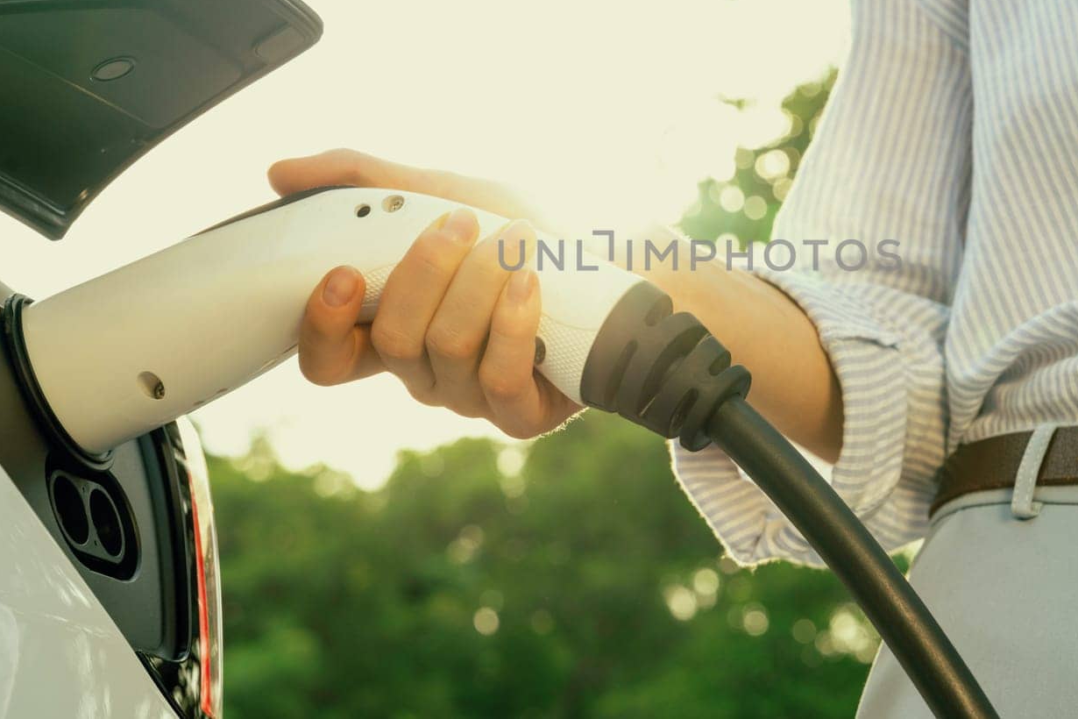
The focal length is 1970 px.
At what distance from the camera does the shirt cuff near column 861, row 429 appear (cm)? 98.0
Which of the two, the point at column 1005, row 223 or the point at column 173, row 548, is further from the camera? point at column 1005, row 223
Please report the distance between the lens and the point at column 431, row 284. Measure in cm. 87.4
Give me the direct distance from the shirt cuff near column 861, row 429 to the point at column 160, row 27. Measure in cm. 39.7
